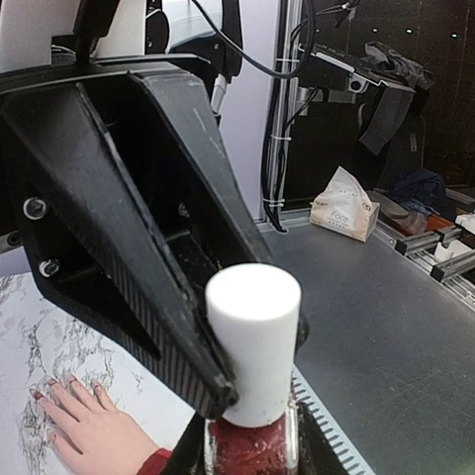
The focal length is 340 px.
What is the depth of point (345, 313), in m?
0.512
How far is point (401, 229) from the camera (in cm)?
115.4
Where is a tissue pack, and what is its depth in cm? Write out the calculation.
Pixel: (342, 205)
Edges: (332, 231), (362, 187)
Size in the image = sqrt((362 - 332)^2 + (231 - 187)^2) = 53 px
Physical size: about 11.7 cm
Depth = focal length * physical size / size in the image = 340 * 11.7 / 53 = 75.1 cm
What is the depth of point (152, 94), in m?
0.078
